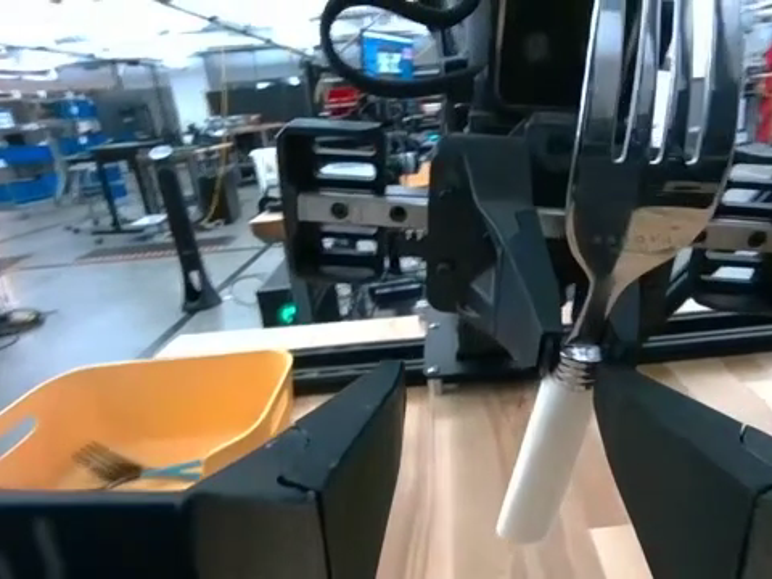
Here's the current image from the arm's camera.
Tell me how far into the scene the white-handled fork at <586, 362> sits, measured from the camera.
Approximately 108 mm

Side offset from my fingertips to the white-handled fork at <586, 362>?
Right by 16 mm

I'd like to know the vertical offset, gripper frame, from my fingers' line to the white-handled fork at <586, 362>.
Up by 5 mm

